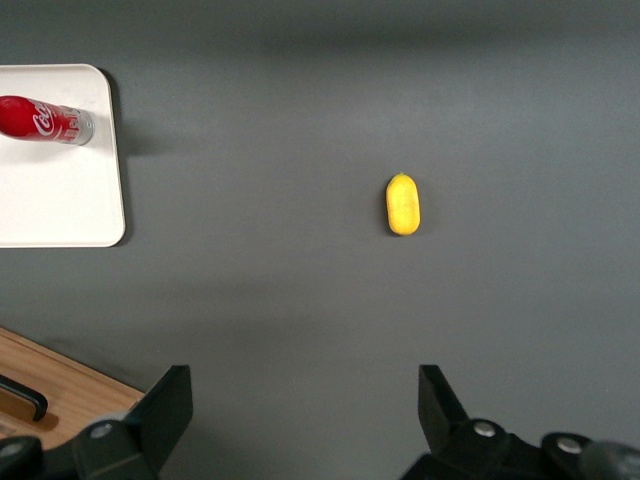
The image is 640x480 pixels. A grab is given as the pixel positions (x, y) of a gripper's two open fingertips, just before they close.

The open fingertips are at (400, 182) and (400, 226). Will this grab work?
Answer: No

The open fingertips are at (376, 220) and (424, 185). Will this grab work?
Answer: Yes

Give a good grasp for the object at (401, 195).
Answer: [[378, 207], [422, 201]]

